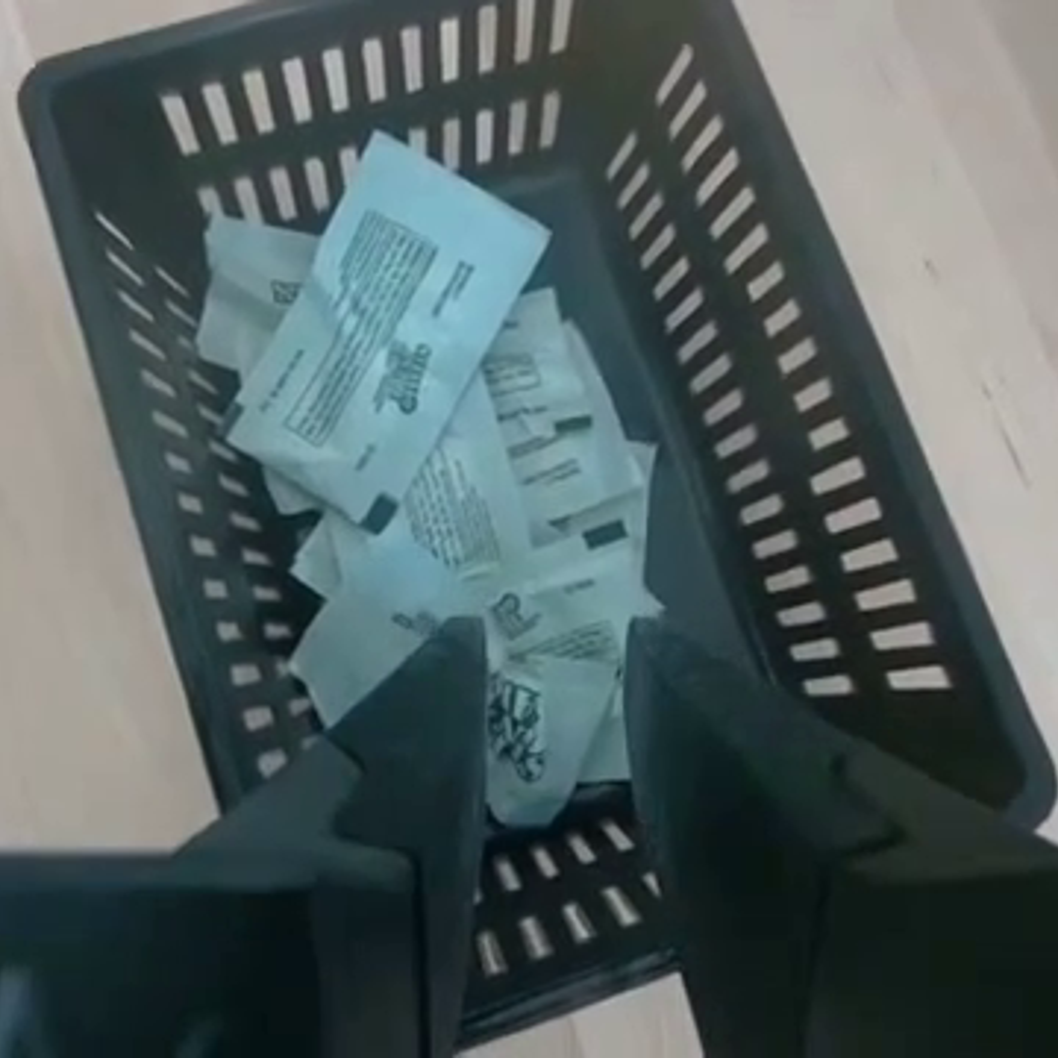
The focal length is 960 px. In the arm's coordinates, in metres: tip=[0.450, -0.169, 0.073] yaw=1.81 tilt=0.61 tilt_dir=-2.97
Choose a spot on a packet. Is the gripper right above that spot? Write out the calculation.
Packet: pixel (357, 380)
Where the gripper would land: (497, 719)
Gap right in the picture ≈ -0.027 m
Gap up in the picture ≈ 0.060 m
Picture right, in the arm's axes = (cos(yaw), sin(yaw)) = (cos(1.81), sin(1.81)) = (-0.237, 0.972)
Picture up, in the arm's axes = (-sin(yaw), cos(yaw)) = (-0.972, -0.237)
Move = gap right × picture right + gap up × picture up = -0.027 × (-0.237, 0.972) + 0.060 × (-0.972, -0.237) = (-0.052, -0.040) m
Goal = tip + move = (0.450, -0.169) + (-0.052, -0.040) = (0.398, -0.209) m
Distance to move = √((-0.052)² + (-0.040)²) = 0.066 m
Lined up (within 0.02 m)? 0.066 ≥ 0.02, so no
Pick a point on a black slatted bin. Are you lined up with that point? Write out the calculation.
Black slatted bin: pixel (592, 101)
Where the gripper would land: (497, 719)
Gap right in the picture ≈ 0.018 m
Gap up in the picture ≈ 0.117 m
Picture right, in the arm's axes = (cos(yaw), sin(yaw)) = (cos(1.81), sin(1.81)) = (-0.237, 0.972)
Picture up, in the arm's axes = (-sin(yaw), cos(yaw)) = (-0.972, -0.237)
Move = gap right × picture right + gap up × picture up = 0.018 × (-0.237, 0.972) + 0.117 × (-0.972, -0.237) = (-0.118, -0.010) m
Goal = tip + move = (0.450, -0.169) + (-0.118, -0.010) = (0.332, -0.179) m
Distance to move = √((-0.118)² + (-0.010)²) = 0.118 m
Lined up (within 0.02 m)? 0.118 ≥ 0.02, so no
